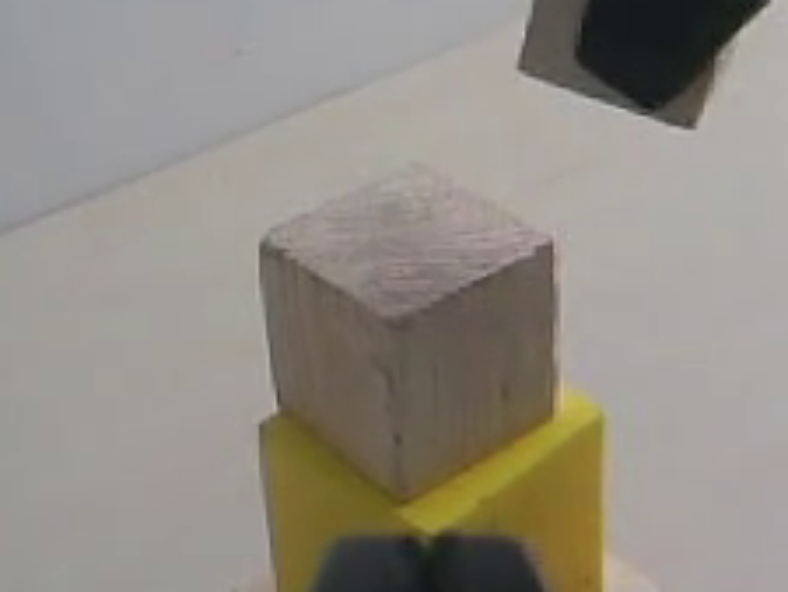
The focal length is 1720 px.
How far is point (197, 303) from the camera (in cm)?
72.0
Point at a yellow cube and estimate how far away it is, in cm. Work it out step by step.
Location: (537, 495)
Edges: (267, 506), (600, 506)
Apparent span = 600 - 267 = 333 px
Physical span ≈ 8.2 cm
Depth = focal length × physical span / apparent span = 1720 × 8.2 / 333 = 42.4 cm
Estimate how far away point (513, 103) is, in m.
0.861
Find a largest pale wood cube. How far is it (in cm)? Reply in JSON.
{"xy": [404, 292], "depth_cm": 37.1}
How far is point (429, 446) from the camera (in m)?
0.384
